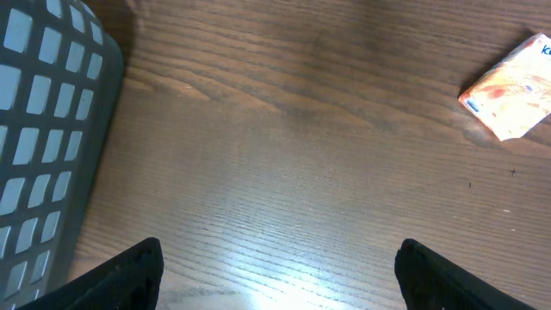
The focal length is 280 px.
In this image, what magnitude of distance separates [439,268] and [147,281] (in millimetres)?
88

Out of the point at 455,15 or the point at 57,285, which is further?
the point at 57,285

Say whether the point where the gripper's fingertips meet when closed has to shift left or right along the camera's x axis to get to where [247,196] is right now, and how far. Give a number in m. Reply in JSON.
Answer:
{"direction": "left", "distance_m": 0.029}

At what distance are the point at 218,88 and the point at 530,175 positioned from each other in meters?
0.302

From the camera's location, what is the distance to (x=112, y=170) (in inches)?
11.56

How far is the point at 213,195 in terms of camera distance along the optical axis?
282 millimetres

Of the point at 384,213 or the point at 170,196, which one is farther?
the point at 170,196

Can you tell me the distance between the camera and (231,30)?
279mm

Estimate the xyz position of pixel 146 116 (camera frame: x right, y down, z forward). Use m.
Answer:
(-0.136, -0.041, 0.289)

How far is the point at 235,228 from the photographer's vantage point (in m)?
0.279

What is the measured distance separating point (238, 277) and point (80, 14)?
10.52 inches

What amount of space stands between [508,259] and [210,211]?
0.282m

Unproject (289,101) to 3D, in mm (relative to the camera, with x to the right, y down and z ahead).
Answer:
(11, -54, 273)

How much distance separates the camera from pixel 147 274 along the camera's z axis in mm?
89

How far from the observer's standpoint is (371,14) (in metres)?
0.264

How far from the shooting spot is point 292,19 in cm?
27.2

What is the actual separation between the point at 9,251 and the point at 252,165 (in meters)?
0.198

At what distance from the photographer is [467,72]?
25.5 centimetres

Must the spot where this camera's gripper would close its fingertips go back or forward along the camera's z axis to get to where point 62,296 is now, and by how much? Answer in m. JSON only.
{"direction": "back", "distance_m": 0.036}

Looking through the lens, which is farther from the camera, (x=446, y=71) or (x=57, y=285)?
(x=57, y=285)

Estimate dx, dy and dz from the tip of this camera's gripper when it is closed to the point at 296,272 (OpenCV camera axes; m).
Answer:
(0.019, 0.080, 0.178)

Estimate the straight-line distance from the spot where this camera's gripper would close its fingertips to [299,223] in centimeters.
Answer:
18.1

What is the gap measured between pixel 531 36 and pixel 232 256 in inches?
13.55

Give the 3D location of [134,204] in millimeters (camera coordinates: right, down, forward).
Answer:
(-150, 51, 291)

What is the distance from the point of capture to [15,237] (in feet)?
0.677
